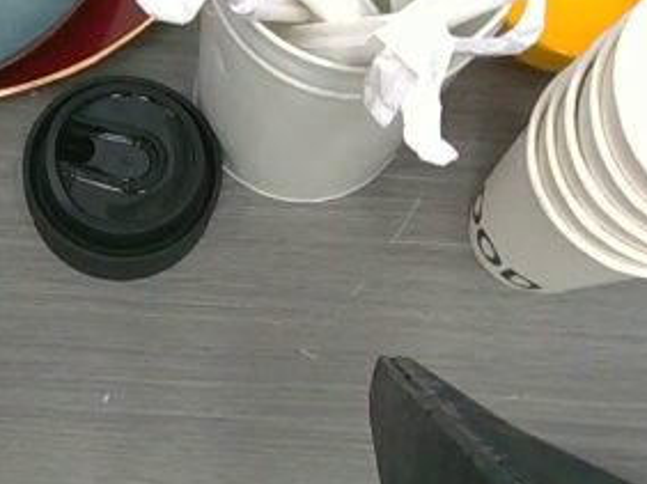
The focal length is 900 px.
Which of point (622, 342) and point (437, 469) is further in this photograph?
point (622, 342)

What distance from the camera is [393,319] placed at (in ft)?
1.415

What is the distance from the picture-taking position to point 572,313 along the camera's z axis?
446 mm

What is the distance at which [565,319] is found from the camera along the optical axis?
445 millimetres

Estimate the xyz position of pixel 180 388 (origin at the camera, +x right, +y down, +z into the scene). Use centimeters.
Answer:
(-6.6, 6.7, 40.7)

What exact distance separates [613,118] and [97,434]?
251mm

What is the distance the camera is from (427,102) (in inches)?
10.47

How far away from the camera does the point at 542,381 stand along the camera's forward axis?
1.432 ft

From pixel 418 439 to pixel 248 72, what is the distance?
217 mm

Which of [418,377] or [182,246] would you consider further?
[182,246]

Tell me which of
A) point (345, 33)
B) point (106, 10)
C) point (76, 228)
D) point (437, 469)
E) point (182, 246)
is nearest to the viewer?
point (437, 469)

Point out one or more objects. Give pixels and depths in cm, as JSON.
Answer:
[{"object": "straw tin", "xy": [331, 111], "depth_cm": 32.2}]

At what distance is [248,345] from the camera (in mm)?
417

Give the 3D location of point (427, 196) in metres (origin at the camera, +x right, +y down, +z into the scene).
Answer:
(0.049, -0.022, 0.448)

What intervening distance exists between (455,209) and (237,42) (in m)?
0.177

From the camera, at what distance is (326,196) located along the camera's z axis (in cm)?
43.2

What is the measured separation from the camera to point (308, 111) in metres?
0.326

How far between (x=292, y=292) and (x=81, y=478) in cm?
12.9
